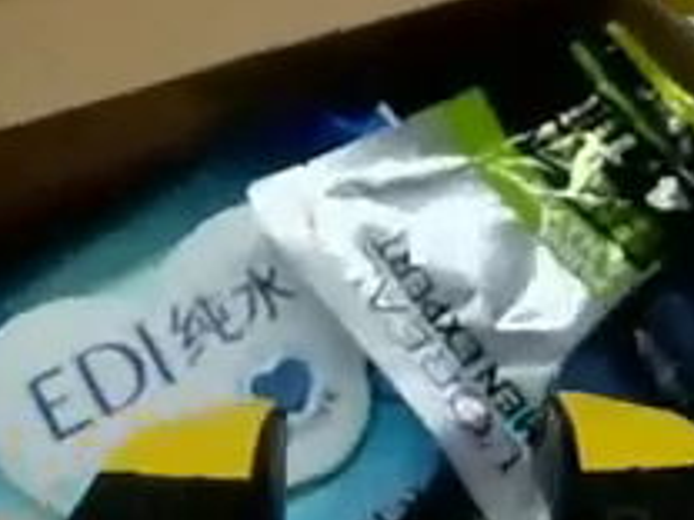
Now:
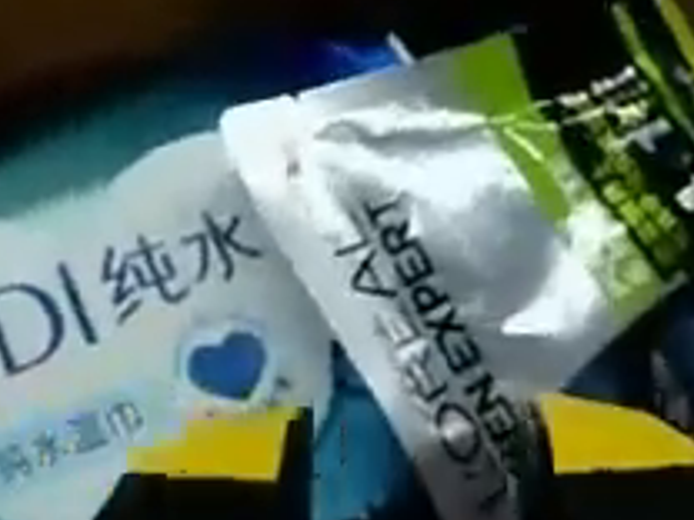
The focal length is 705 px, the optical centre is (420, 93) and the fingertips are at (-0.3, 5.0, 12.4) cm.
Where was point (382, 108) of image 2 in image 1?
[378, 164]
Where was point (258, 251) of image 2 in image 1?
[294, 293]
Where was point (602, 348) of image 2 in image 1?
[589, 331]
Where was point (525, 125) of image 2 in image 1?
[503, 159]
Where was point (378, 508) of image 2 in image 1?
[421, 491]
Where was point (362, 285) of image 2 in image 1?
[378, 305]
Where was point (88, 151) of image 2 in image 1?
[149, 231]
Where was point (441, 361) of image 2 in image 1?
[451, 358]
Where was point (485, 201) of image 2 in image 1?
[474, 225]
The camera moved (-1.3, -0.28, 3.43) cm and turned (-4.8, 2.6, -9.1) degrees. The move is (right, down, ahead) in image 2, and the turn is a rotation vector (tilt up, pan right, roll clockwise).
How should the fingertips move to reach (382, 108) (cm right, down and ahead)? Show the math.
Match in image 1: (378, 164)
Lens distortion: small
With the camera's turn undone = (378, 164) rotated by (4.8, -2.6, 9.1) degrees = (340, 95)
Parallax in x = 340 - 382 = -42 px
Pixels from centre = 340 - 420 = -80 px
Depth = (focal length × move right - pixels from centre × move ahead) / parallax = (705 × (-1.3) - (-80) × 3.43) / (-42) = (-916.5 - (-274.4)) / (-42) = -642.1 / (-42) = 15.3 cm
Right of the camera = (x - centre x) × depth / focal length = (382 - 420) × 15.3 / 705 = -0.8 cm
Down from the camera = (y - centre y) × depth / focal length = (108 - 93) × 15.3 / 705 = 0.3 cm
Offset = (right, down, depth) - fingertips = (-0.8, 0.3, 15.3) - (-0.3, 5.0, 12.4) = (-0.5, -4.7, 2.9) cm
Between the fingers? no
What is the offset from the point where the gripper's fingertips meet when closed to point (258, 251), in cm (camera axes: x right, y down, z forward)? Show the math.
Match in image 1: (294, 293)
Lens distortion: small
With the camera's turn undone = (294, 293) rotated by (4.8, -2.6, 9.1) degrees = (238, 208)
Parallax in y = 208 - 251 = -43 px
Pixels from centre = 208 - 93 = 115 px
Depth = (focal length × move down - pixels from centre × move ahead) / parallax = (705 × (-0.28) - 115 × 3.43) / (-43) = (-197.4 - 394.45) / (-43) = -591.85 / (-43) = 13.8 cm
Right of the camera ≈ -3.3 cm
Down from the camera ≈ 3.2 cm
Offset = (right, down, depth) - fingertips = (-3.3, 3.2, 13.8) - (-0.3, 5.0, 12.4) = (-3.0, -1.8, 1.4) cm
Between the fingers? no
